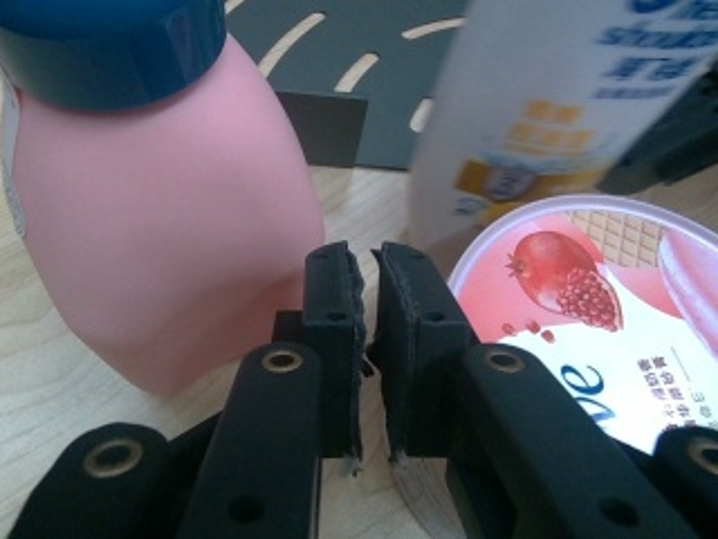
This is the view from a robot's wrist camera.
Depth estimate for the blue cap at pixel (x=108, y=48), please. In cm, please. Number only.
6.7
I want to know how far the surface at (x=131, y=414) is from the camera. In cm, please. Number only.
15.9
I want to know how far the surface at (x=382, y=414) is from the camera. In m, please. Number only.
0.173
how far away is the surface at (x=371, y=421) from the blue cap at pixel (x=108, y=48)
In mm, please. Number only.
140
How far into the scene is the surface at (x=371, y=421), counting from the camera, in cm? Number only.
17.2
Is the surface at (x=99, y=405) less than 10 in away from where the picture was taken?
yes
